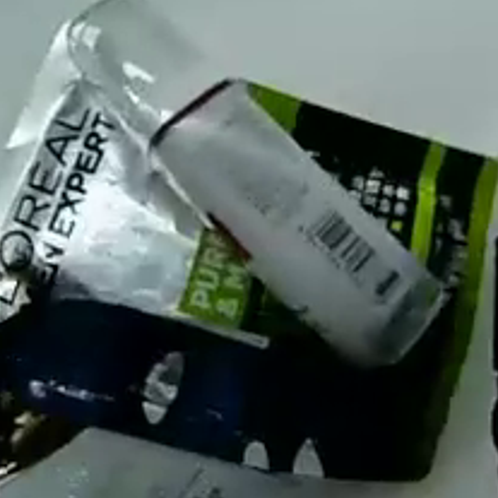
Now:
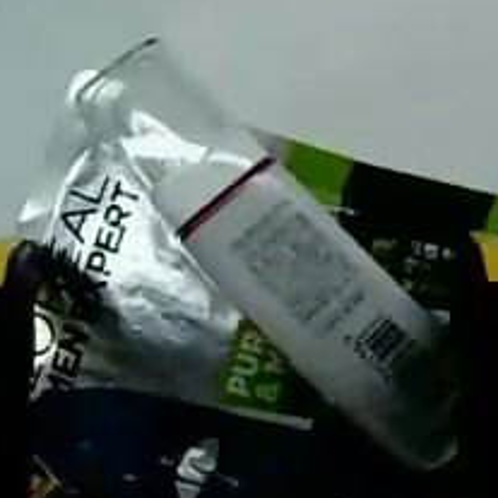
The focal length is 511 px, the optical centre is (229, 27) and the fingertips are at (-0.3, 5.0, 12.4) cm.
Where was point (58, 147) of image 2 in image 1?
[46, 84]
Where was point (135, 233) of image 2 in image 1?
[111, 157]
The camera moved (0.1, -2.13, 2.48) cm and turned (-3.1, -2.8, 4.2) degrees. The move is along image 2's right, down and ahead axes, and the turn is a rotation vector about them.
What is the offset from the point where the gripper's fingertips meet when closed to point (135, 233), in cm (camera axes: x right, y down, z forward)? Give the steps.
Same point in image 1: (111, 157)
Lens distortion: too large to triangulate
Depth ≈ 12.4 cm
Right of the camera ≈ -2.5 cm
Down from the camera ≈ 5.4 cm
From the fingertips = (right, down, depth) − fingertips = (-2.5, 5.4, 12.4) − (-0.3, 5.0, 12.4) = (-2.2, 0.4, 0.0) cm
Would the fingertips close on that exact spot? maybe
